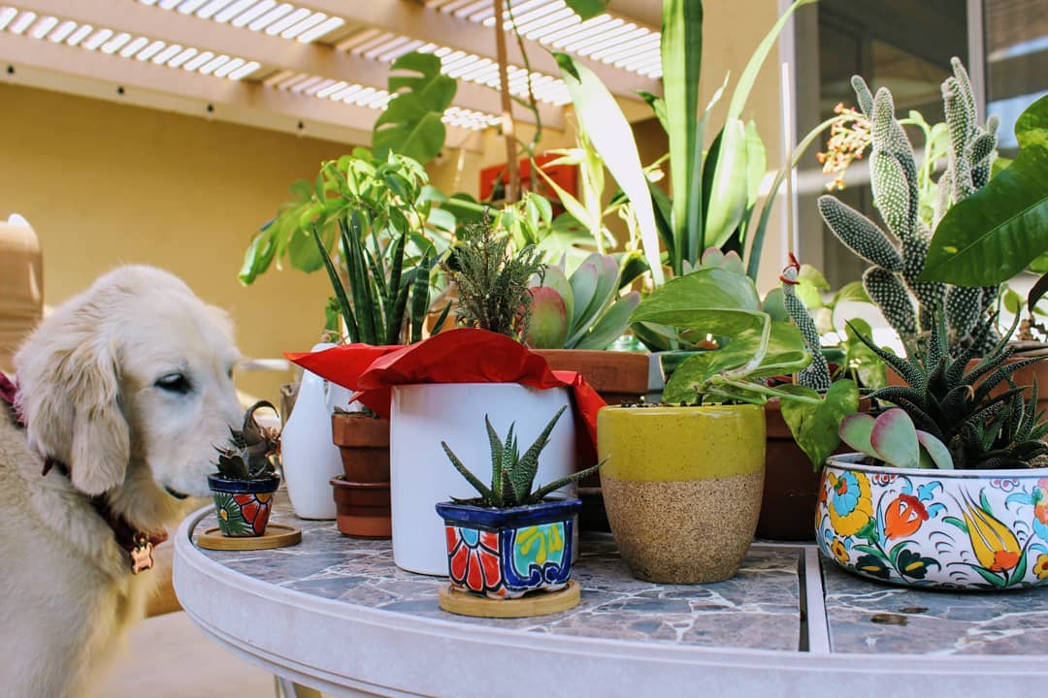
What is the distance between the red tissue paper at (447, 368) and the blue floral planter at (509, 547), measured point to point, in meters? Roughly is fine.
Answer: 0.18 meters
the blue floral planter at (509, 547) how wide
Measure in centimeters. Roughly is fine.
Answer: 8 centimeters
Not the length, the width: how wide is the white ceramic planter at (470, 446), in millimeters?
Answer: 133 millimeters
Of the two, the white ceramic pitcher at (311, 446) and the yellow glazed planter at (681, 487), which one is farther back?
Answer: The white ceramic pitcher
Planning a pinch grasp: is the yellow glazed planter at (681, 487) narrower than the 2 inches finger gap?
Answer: No
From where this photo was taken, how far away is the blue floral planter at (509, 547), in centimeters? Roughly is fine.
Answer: 87 centimeters
